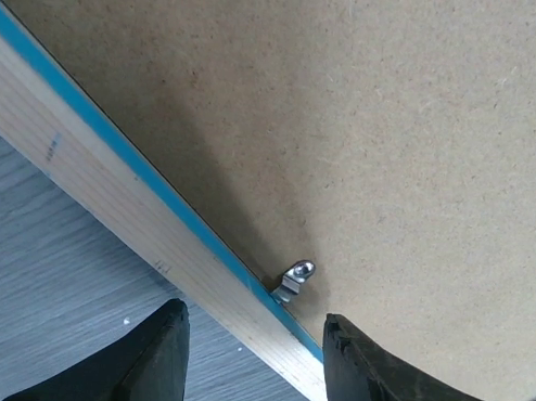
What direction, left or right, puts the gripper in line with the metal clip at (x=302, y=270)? right
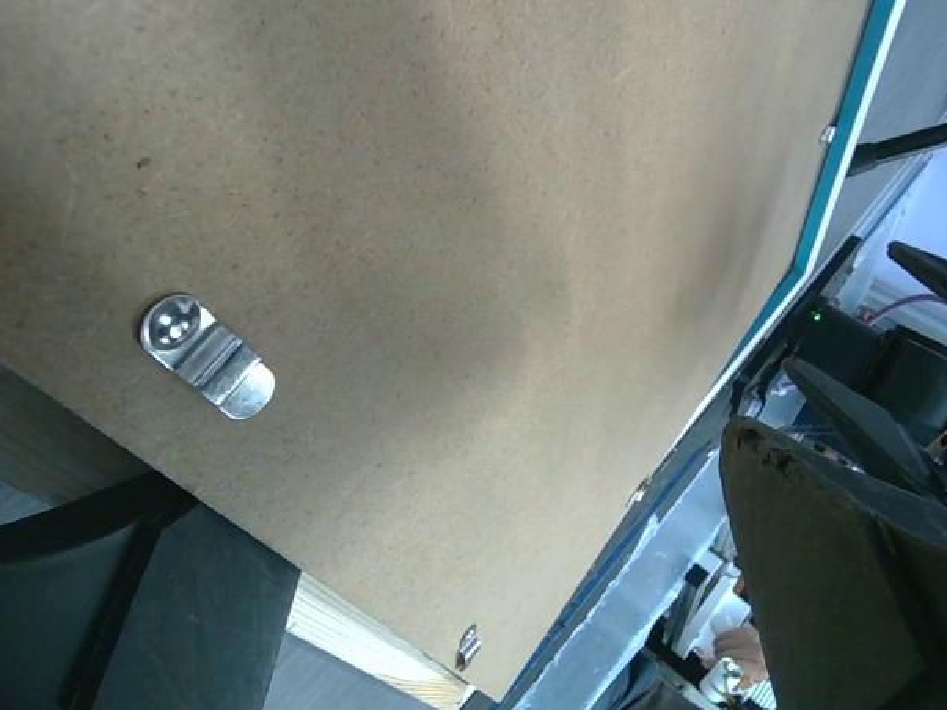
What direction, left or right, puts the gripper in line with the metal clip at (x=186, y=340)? left
